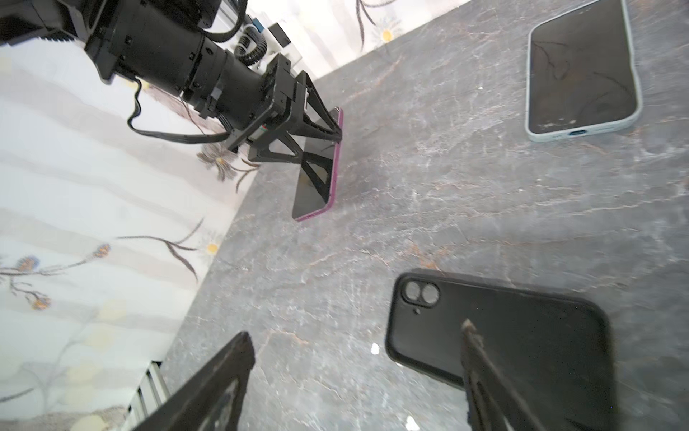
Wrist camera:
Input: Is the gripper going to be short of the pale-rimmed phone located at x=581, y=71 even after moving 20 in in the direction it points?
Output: nope
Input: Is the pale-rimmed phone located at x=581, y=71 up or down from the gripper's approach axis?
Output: It's up in the gripper's frame.
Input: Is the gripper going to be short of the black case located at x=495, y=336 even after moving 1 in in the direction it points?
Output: yep
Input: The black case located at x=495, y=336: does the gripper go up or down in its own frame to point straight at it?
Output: It's down in the gripper's frame.
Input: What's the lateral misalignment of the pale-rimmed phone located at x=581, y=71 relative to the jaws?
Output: Maybe 21.4 cm right.
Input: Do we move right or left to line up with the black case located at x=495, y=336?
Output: The answer is right.
